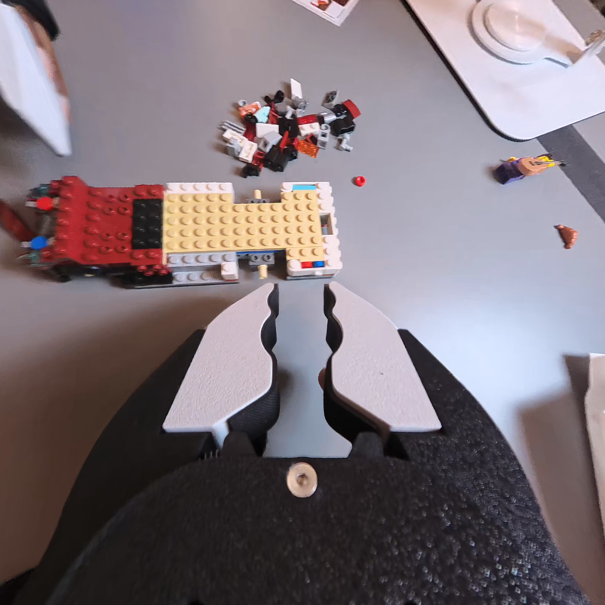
What is the distance between the purple minifigure at pixel x=523, y=167 and the single red round stud at pixel x=359, y=180, measured point to point? -> Around 5.1 inches.
Distance of the purple minifigure at pixel x=523, y=167 from the lens? -> It's roughly 7.9 inches from the lens.
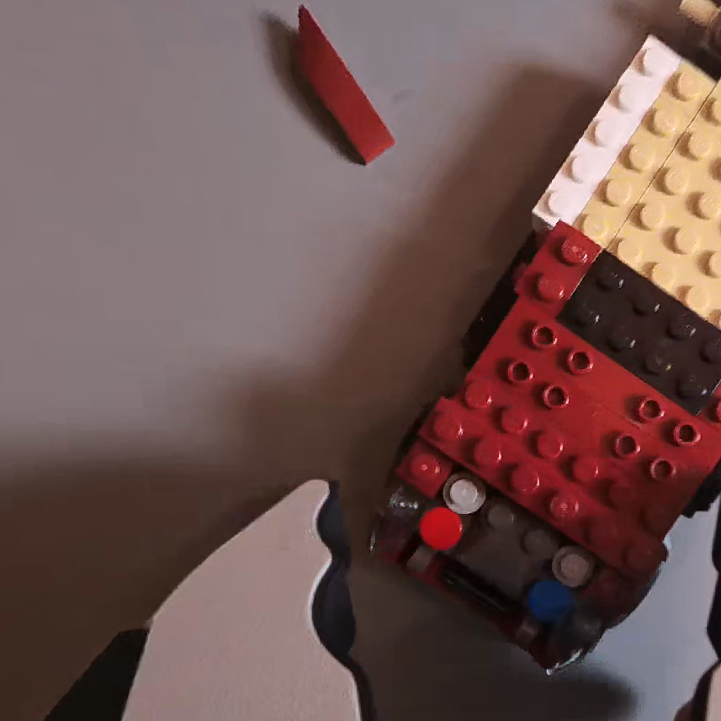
What is the distance between the spot at x=240, y=389 and the brick model at pixel x=715, y=277, measured point to point? -> Around 4.1 inches.
Distance of the brick model at pixel x=715, y=277 from the lens? -> It's roughly 5.0 inches from the lens.
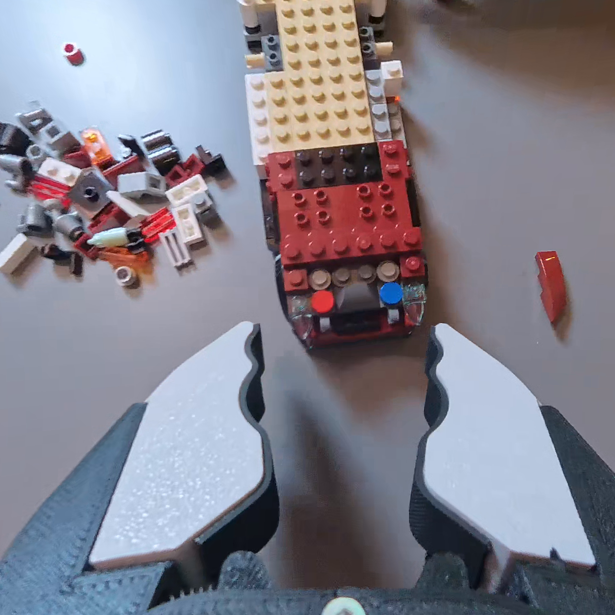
What is the distance between the curved dark red slope brick at pixel x=551, y=284 and the spot at x=587, y=88, measured point to point? -> Around 4.0 inches.
Distance of the tiny red round stud at pixel x=72, y=53 from the lens? -> It's roughly 8.0 inches from the lens.
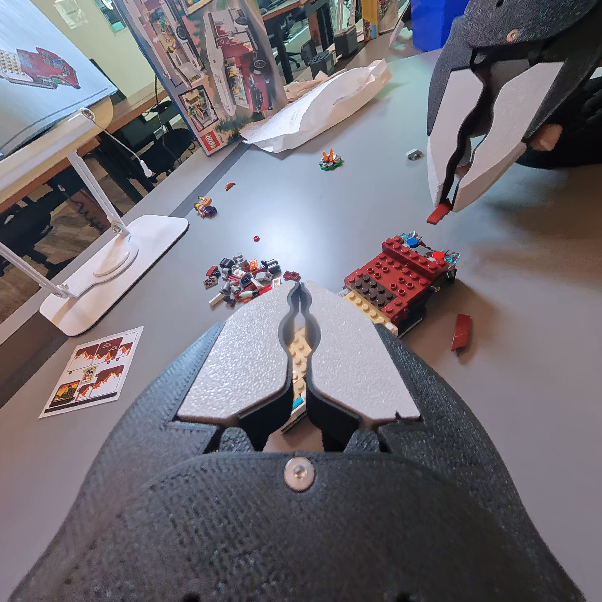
What is the distance between the pale wall at pixel x=98, y=42 and the smooth grey counter at pixel x=326, y=212, measured point to point? -> Around 202.6 inches.
Distance of the smooth grey counter at pixel x=326, y=212 from the lens? -> It's roughly 12.2 inches from the lens.
